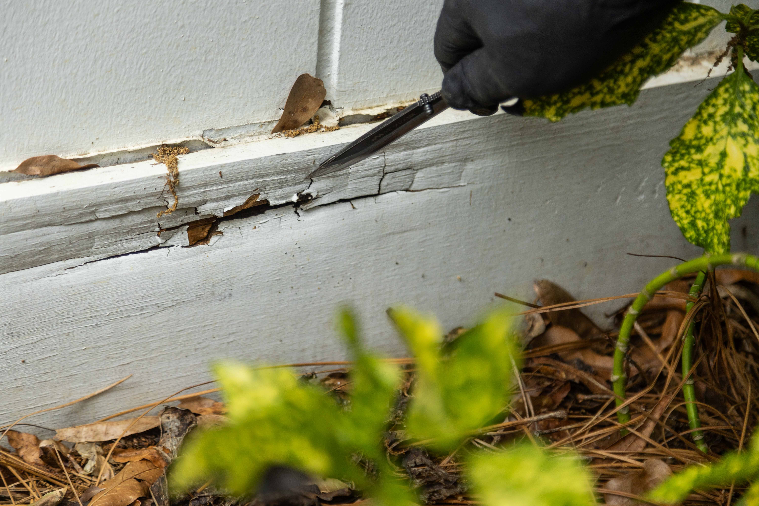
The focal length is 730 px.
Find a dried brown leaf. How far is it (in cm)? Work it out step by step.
Location: (106, 429)
Edges: (55, 436), (159, 422)
Size in pixels = sqrt((159 - 55)^2 + (436 - 422)^2) = 105 px
Actual size ≈ 6.1 cm
Distance = focal length * actual size / size in pixels = 730 * 6.1 / 105 = 42.4 cm
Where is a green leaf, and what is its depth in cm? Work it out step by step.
Location: (632, 64)
Edges: (526, 114), (719, 11)
Size in pixels = sqrt((719 - 526)^2 + (114 - 11)^2) = 219 px
Actual size ≈ 10.5 cm
Distance = focal length * actual size / size in pixels = 730 * 10.5 / 219 = 35.0 cm
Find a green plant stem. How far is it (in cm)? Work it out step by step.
Location: (687, 366)
Edges: (698, 272), (701, 451)
Size in pixels = sqrt((701 - 698)^2 + (451 - 272)^2) = 179 px
Actual size ≈ 9.8 cm
Distance = focal length * actual size / size in pixels = 730 * 9.8 / 179 = 40.0 cm
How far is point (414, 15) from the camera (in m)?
0.411
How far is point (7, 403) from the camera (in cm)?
40.5
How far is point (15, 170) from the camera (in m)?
0.366
